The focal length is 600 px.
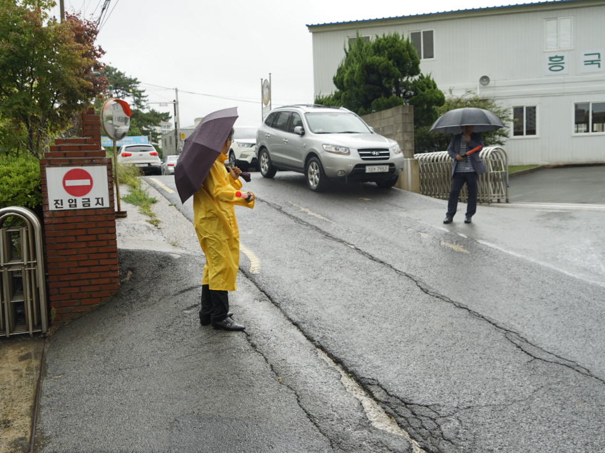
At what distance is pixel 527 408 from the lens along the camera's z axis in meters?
3.86

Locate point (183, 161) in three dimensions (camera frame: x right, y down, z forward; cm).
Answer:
(-99, -54, 504)

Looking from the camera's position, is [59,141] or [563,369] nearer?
[563,369]

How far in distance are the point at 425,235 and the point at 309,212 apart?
2.48 meters

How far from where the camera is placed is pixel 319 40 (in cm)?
2860

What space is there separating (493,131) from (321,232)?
628 inches

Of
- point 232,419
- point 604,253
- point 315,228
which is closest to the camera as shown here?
point 232,419

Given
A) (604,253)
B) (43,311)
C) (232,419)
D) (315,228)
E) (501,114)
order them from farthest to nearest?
(501,114), (315,228), (604,253), (43,311), (232,419)

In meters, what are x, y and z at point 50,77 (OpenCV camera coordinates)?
(-3.76, -2.22, 9.05)

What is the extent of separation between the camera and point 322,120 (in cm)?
1343

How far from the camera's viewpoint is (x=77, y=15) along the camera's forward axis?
1459cm

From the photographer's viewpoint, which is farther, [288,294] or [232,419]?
[288,294]

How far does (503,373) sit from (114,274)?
4092 millimetres

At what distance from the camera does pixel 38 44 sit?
8.85 meters

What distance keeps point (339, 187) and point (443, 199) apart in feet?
7.94

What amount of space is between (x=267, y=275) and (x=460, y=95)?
22.3 meters

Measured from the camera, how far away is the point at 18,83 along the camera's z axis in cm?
906

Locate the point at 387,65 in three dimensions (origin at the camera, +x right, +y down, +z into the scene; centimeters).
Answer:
(293, -558, 2081)

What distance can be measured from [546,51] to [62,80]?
77.1ft

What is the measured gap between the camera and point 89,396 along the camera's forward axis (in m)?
4.38

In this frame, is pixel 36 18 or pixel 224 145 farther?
pixel 36 18

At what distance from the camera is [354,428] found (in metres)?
3.69

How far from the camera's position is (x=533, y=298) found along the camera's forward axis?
614 cm
